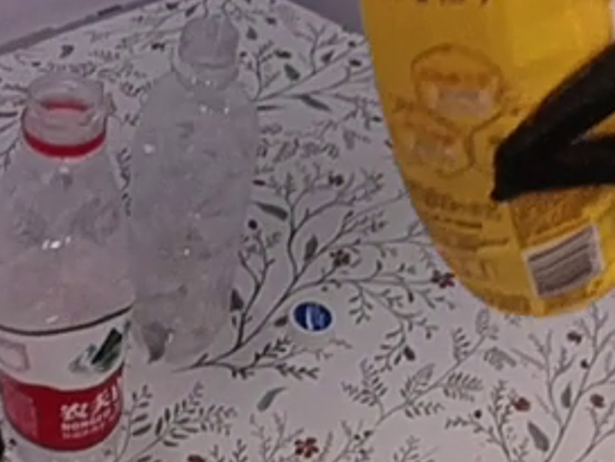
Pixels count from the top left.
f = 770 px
i need the depth for the point at (487, 309)
Tell me briefly.
=> Maybe 53.4 cm.
the point at (95, 303) or the point at (370, 379) nearer to camera
Tell me briefly.
=> The point at (95, 303) is closer to the camera.
I want to know how far the point at (172, 431) is from the camera. Tell me briefly.
=> Depth: 42.1 cm.
how far away is the point at (444, 357) from the point at (487, 309)
Tell me briefly.
=> Looks like 5.9 cm.
Measure how far the point at (95, 303) and the point at (172, 431) are from each other. Tell me briefly.
=> Roughly 14.3 cm.
Could you work out the distance between the point at (19, 28) and the point at (370, 379)? Tell me briefly.
=> Approximately 50.5 cm.
From this vantage point, how far off is the point at (444, 357)? Tell me briefly.
=> Its depth is about 49.7 cm.
Next: the point at (359, 192) or the point at (19, 28), which is closer to the camera? Tell me briefly.
=> Looks like the point at (359, 192).
